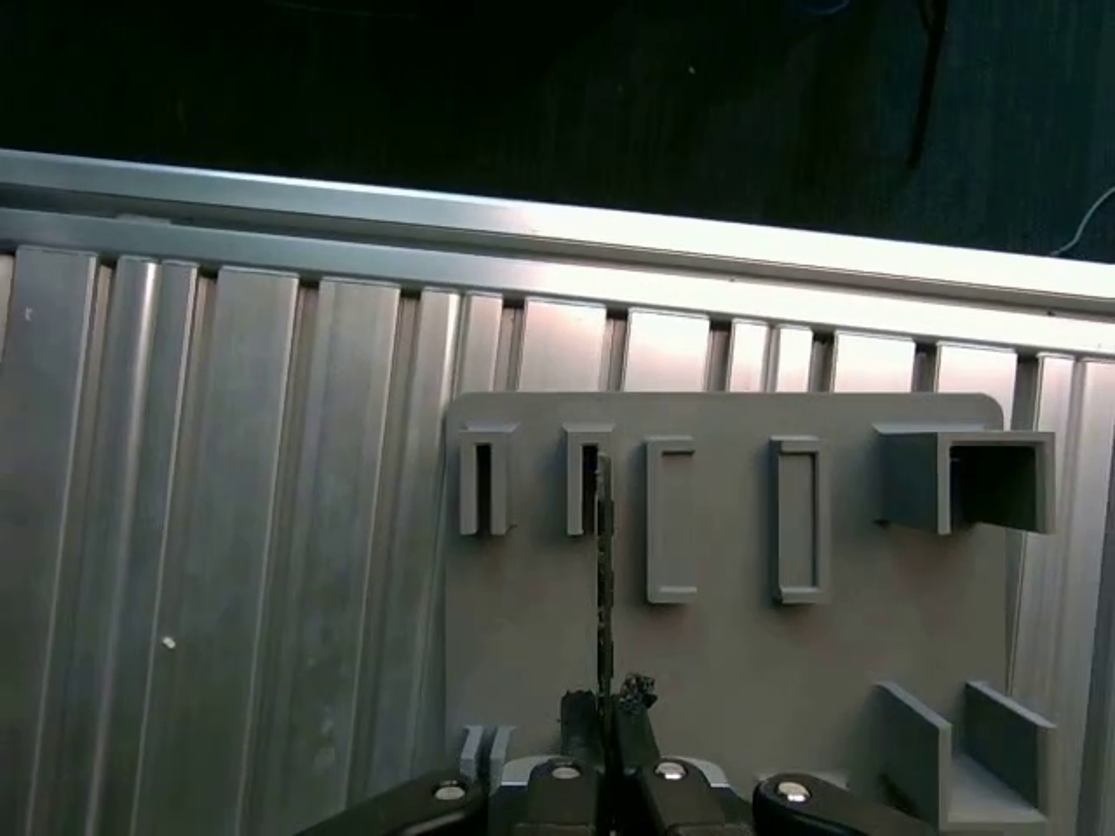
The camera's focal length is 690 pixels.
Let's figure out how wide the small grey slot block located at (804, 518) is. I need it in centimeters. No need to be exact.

2cm.

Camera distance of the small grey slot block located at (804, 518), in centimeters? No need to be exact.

24cm.

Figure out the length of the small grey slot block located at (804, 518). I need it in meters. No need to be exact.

0.06m.

